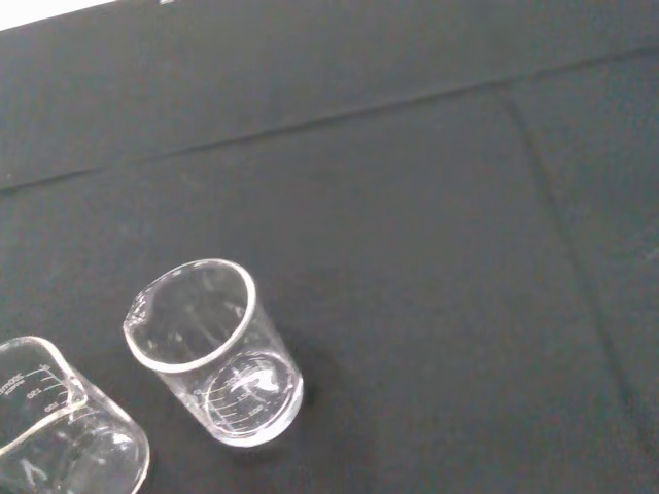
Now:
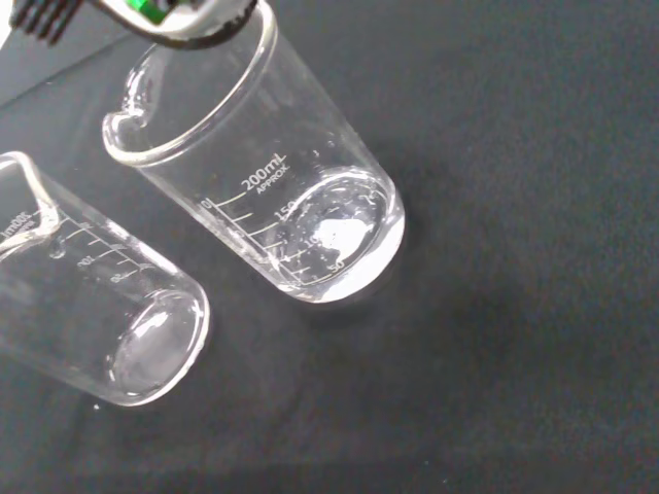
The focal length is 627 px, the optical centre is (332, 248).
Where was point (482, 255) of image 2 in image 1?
[353, 421]
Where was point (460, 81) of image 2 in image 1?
[338, 292]
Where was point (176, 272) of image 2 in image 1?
[129, 420]
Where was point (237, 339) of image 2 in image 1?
[174, 471]
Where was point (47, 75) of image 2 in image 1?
out of view
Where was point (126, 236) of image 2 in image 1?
[102, 397]
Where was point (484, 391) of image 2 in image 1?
out of view
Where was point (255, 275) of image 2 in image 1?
[187, 420]
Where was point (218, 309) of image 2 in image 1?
[156, 446]
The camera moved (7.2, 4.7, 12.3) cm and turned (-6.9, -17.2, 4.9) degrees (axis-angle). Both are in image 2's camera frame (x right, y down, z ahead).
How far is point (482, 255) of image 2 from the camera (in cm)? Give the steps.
In image 1: (353, 421)
Lens distortion: small
Corrected for the turn = (353, 421) rotated by (6.9, 17.2, -4.9) degrees = (559, 339)
Parallax in y = 339 - 255 = 84 px
Pixels from centre = 339 - 248 = 91 px
Depth = (focal length · move down - pixels from centre · move ahead) / parallax = (627 · 4.7 - 91 · 12.3) / 84 = (2946.9 - 1119.3) / 84 = 1827.6 / 84 = 21.8 cm
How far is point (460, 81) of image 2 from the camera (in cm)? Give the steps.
In image 1: (338, 292)
Lens distortion: small
Corrected for the turn = (338, 292) rotated by (6.9, 17.2, -4.9) degrees = (533, 207)
Parallax in y = 207 - 81 = 126 px
Pixels from centre = 207 - 248 = -41 px
Depth = (focal length · move down - pixels from centre · move ahead) / parallax = (627 · 4.7 - (-41) · 12.3) / 126 = (2946.9 - (-504.3)) / 126 = 3451.2 / 126 = 27.4 cm
